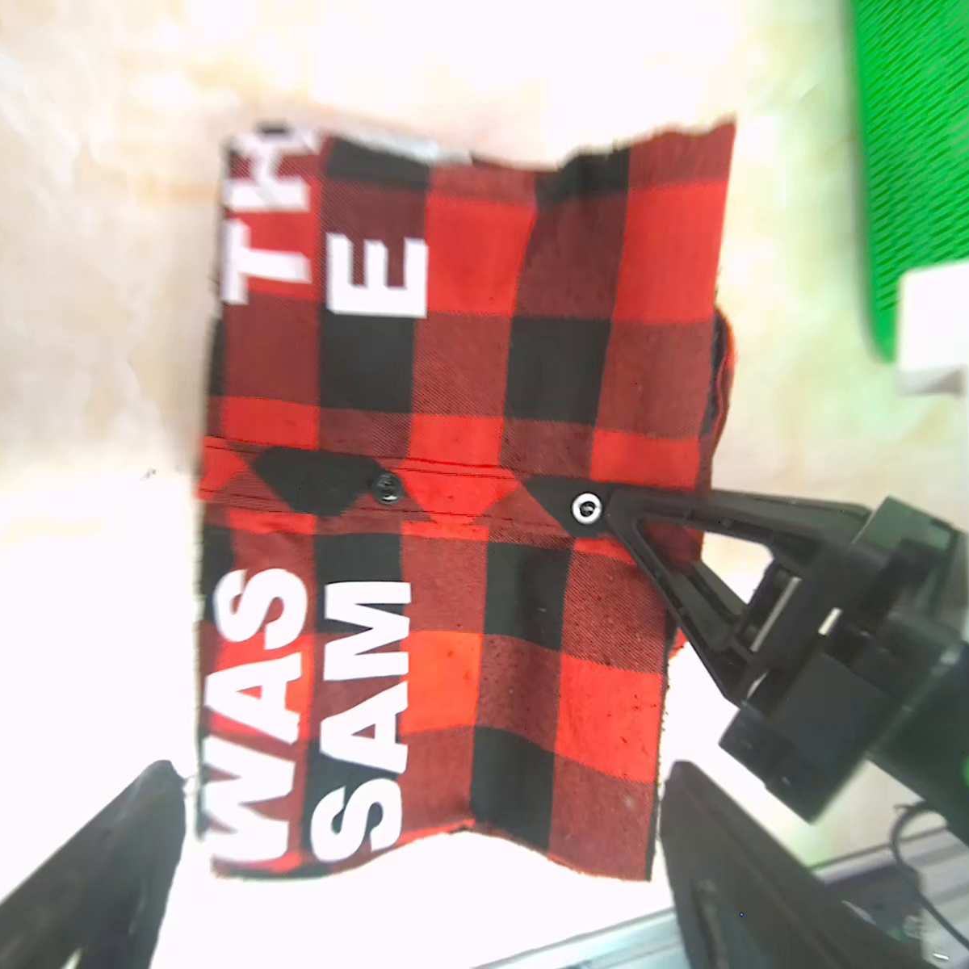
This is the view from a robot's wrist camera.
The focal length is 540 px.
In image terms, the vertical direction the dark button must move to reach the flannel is up.
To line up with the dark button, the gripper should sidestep left.
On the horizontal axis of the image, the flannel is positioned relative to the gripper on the right.
